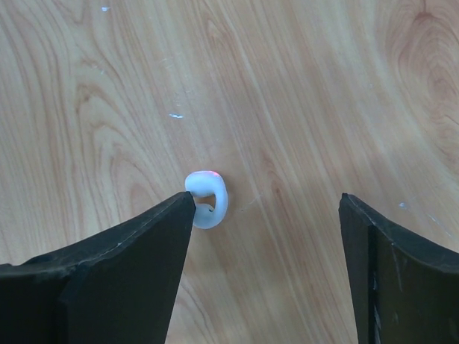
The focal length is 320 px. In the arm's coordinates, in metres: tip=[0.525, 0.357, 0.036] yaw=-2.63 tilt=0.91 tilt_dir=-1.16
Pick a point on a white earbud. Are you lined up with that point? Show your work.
White earbud: at (204, 181)
Where the gripper would land if it went straight down: (261, 199)
Error right in the picture ≈ -0.028 m
Error up in the picture ≈ 0.009 m
Picture right, in the arm's axes = (cos(yaw), sin(yaw)) = (cos(-2.63), sin(-2.63)) = (-0.872, -0.490)
Picture up, in the arm's axes = (-sin(yaw), cos(yaw)) = (0.490, -0.872)
Move = error right × picture right + error up × picture up = -0.028 × (-0.872, -0.490) + 0.009 × (0.490, -0.872) = (0.029, 0.006) m
Goal = tip + move = (0.525, 0.357) + (0.029, 0.006) = (0.554, 0.363) m
Distance to move = √(0.029² + 0.006²) = 0.030 m
Lined up (within 0.02 m)? 0.030 ≥ 0.02, so no
